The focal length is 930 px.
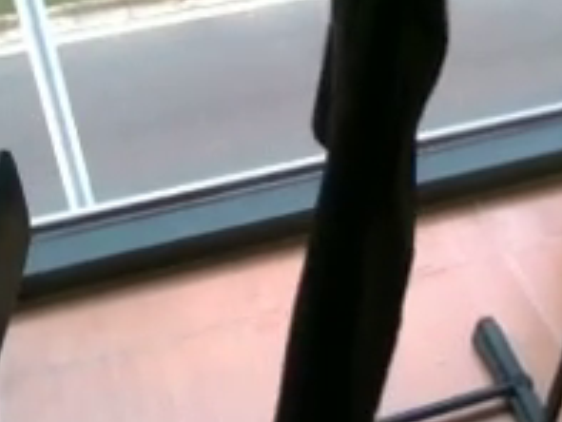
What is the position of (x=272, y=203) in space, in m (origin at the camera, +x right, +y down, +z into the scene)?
(-0.013, -0.012, 1.519)

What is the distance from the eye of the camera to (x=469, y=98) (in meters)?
1.61

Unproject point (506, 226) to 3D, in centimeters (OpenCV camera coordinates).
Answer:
(37.9, 2.6, 154.5)

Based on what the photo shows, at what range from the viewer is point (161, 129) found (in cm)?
143.8

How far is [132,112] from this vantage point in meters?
1.40

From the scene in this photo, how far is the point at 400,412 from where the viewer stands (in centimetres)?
134.1

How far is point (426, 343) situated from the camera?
1409mm

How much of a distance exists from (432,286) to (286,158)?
328 mm

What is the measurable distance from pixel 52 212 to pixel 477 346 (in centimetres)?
70.1

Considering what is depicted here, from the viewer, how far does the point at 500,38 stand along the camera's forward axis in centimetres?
153.6

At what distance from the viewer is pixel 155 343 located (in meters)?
1.41

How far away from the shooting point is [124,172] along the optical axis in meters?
1.48

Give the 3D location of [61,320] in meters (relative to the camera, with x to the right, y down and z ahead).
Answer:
(-0.341, 0.171, 1.451)

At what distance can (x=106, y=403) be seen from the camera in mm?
1348

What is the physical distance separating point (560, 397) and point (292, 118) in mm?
606
